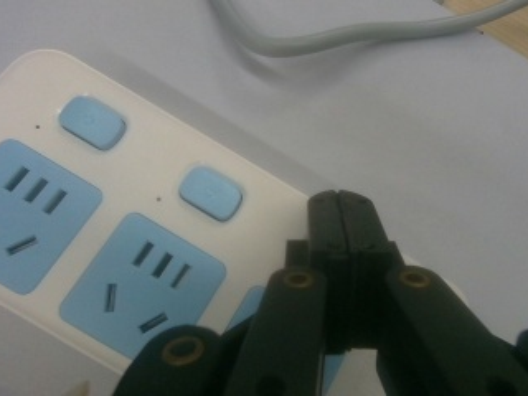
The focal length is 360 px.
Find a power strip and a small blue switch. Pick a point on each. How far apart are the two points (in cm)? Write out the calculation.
Power strip: at (121, 240), depth ≈ 10.2 cm
Small blue switch: at (210, 193), depth ≈ 10.8 cm
Offset in the image plane ≈ 2.8 cm
Depth offset = 10.8 − 10.2 = 0.6 cm
Distance = √(offset in the image plane² + depth offset²) = √(2.8² + 0.6²) = 2.9 cm
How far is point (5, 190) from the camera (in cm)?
10.0
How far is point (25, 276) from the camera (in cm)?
9.6
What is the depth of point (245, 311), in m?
0.103
